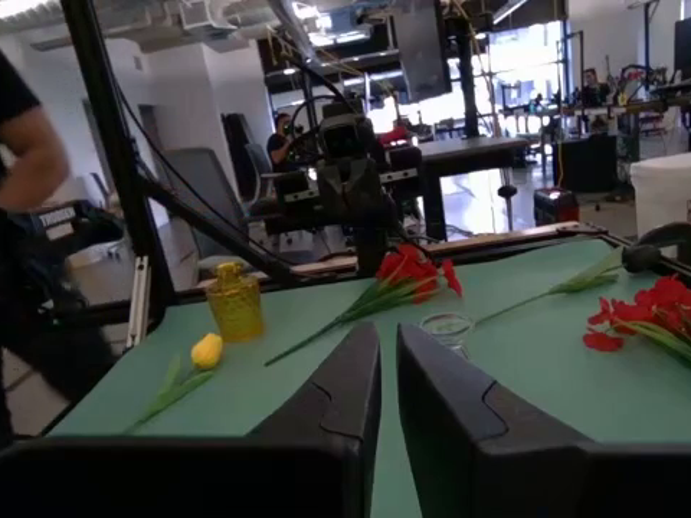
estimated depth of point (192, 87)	5.01 meters.
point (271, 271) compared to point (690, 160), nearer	Point (271, 271).
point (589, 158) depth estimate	4.22 meters.
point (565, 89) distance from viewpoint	4.23 meters.
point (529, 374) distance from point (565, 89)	4.51 meters.
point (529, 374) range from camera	0.44 meters.
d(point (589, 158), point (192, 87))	4.03 meters.
